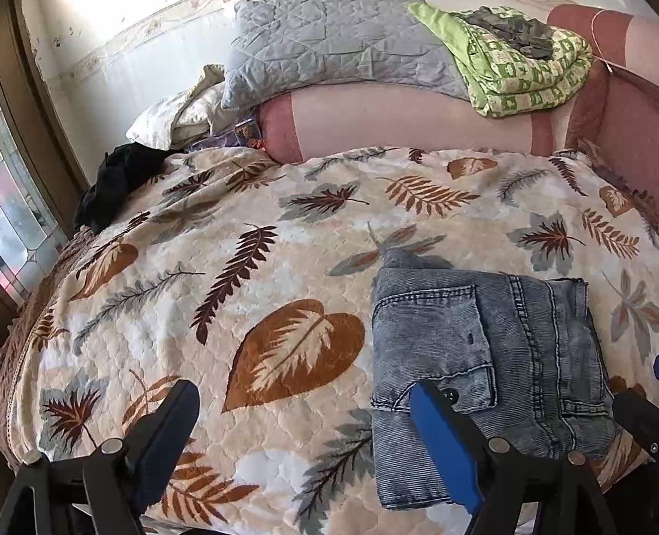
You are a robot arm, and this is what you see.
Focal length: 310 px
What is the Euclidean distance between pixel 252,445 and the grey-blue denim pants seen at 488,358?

Close to 8.1 in.

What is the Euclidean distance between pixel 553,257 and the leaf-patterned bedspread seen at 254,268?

Close to 17.0 in.

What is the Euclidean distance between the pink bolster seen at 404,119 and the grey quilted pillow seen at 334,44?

Close to 9.7 in.

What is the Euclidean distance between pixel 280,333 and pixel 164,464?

Close to 9.7 in.

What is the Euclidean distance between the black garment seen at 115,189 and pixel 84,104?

Close to 27.2 in.

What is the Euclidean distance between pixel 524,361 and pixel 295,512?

Close to 8.7 in.

